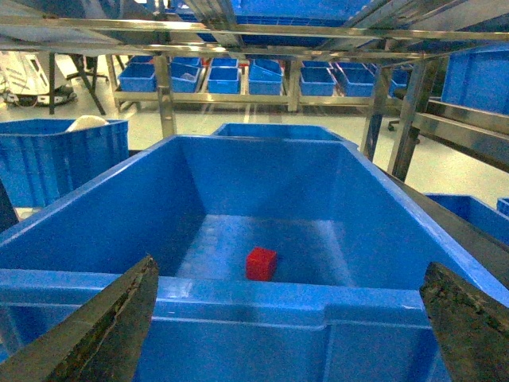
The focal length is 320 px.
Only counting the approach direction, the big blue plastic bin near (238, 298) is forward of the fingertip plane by 52 mm.
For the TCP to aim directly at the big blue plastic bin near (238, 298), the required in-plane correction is 23 mm to the left and 70 mm down.
